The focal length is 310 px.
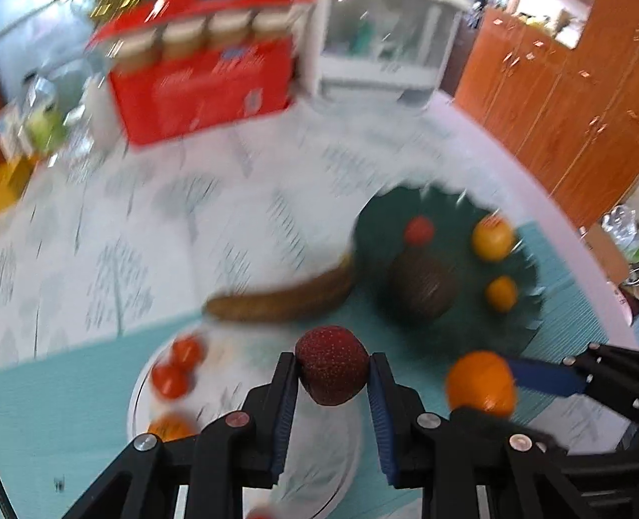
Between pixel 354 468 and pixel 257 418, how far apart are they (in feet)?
0.599

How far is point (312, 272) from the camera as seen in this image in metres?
0.312

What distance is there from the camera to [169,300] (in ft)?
0.909

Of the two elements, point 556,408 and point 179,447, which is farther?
point 556,408

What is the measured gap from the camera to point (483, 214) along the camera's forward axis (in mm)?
365

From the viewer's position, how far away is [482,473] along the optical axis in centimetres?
5.6

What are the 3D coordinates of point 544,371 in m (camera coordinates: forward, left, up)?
(0.123, -0.120, -0.057)

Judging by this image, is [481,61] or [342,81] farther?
[481,61]

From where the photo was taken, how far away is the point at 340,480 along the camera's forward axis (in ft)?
0.651

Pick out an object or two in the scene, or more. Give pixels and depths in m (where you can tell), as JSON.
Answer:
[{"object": "orange", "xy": [481, 383], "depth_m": 0.120}, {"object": "teal mat", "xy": [30, 406]}, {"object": "brown round fruit", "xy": [420, 285], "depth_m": 0.252}, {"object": "dark red fruit", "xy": [332, 365], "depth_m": 0.107}, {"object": "white plate", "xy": [142, 385], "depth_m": 0.225}]

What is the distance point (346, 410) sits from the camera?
0.770ft

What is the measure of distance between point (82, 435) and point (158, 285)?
17.5cm

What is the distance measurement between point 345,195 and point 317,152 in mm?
100

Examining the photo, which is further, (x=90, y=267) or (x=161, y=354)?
(x=90, y=267)

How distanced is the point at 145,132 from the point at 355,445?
500mm

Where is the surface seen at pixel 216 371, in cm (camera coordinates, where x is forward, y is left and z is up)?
(24.3, 9.0, -9.5)

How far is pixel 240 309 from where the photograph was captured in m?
0.250

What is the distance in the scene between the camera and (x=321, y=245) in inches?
13.15
